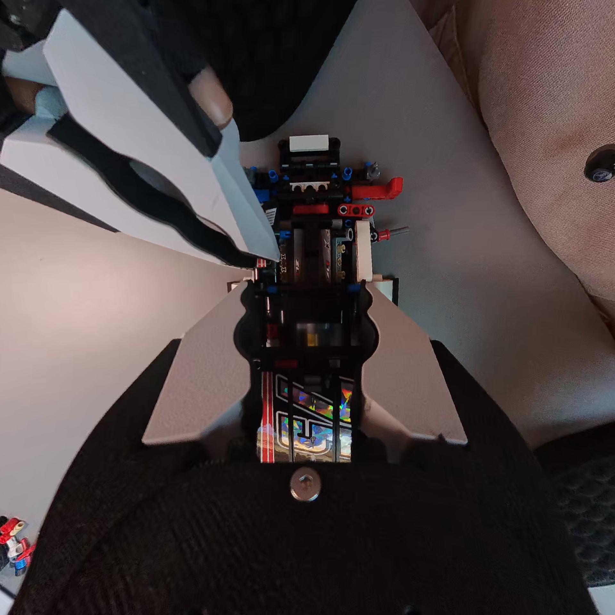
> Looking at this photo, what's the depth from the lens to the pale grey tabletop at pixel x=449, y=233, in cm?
~19.1cm
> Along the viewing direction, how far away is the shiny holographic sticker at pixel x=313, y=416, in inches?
~5.4in
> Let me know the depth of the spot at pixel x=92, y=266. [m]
~0.201m
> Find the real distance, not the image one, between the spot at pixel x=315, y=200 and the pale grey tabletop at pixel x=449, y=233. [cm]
~10.5cm
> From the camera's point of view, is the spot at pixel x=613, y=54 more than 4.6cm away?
yes
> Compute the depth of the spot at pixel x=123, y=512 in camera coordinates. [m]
~0.049m
